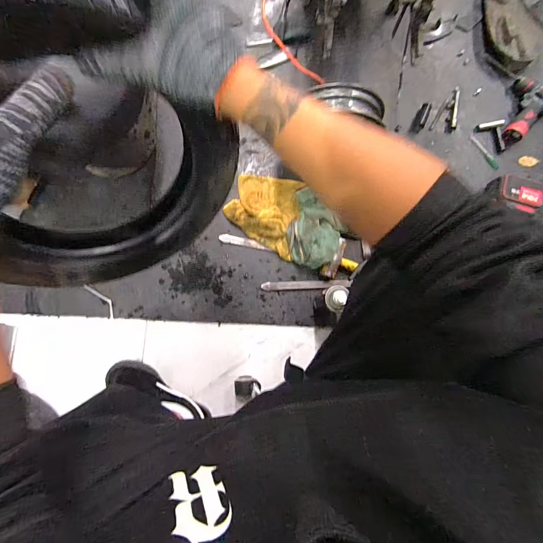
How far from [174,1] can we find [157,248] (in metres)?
0.327

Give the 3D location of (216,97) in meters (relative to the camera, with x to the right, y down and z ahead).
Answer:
(-0.050, -0.157, 0.273)

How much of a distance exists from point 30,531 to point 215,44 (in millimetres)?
392

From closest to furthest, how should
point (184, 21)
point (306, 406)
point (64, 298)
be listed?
1. point (184, 21)
2. point (306, 406)
3. point (64, 298)

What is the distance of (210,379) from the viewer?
828 millimetres

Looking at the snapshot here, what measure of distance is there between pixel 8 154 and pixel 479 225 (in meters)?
0.340

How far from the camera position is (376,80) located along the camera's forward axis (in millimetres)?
958

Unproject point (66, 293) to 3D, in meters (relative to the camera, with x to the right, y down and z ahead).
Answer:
(-0.543, 0.056, 0.819)

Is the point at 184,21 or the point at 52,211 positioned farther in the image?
the point at 52,211

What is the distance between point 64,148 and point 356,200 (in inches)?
35.11

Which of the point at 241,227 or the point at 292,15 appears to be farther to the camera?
the point at 292,15

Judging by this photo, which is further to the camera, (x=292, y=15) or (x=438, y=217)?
(x=292, y=15)

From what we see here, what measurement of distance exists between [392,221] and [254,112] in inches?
6.21

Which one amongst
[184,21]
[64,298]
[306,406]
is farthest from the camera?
[64,298]

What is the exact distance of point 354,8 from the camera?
89.3 cm

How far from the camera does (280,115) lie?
270mm

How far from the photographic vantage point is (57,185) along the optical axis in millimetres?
859

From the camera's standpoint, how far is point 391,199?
27.4 cm

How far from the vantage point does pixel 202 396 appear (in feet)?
2.679

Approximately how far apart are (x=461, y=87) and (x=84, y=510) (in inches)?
49.17

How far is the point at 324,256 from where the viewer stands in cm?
81.7

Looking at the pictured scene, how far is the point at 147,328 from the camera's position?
0.831 m

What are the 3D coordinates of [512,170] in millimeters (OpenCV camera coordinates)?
(684, -289, 896)
